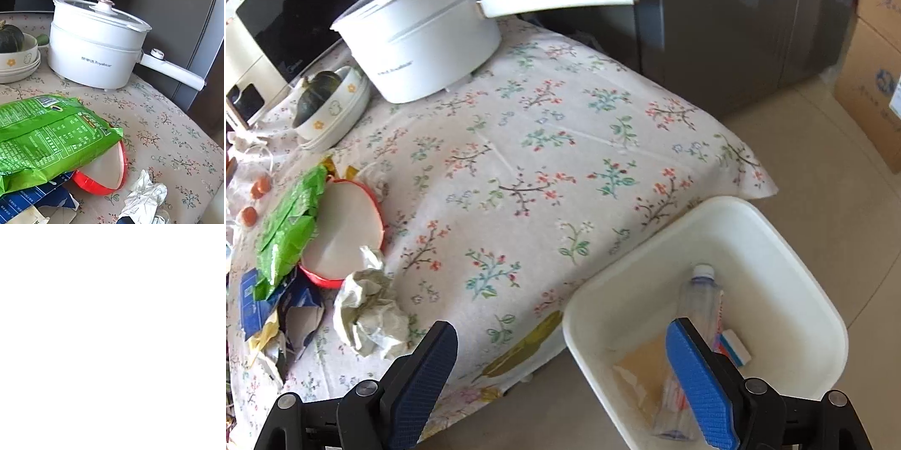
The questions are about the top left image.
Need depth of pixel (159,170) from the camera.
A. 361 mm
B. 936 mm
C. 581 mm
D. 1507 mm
A. 361 mm
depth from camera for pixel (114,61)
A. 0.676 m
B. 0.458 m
B. 0.458 m
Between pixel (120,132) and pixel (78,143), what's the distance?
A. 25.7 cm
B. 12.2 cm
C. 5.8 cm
C. 5.8 cm
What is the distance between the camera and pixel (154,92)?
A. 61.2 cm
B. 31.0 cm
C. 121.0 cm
A. 61.2 cm
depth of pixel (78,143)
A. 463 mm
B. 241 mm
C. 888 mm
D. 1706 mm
B. 241 mm
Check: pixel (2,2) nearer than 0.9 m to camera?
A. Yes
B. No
A. Yes
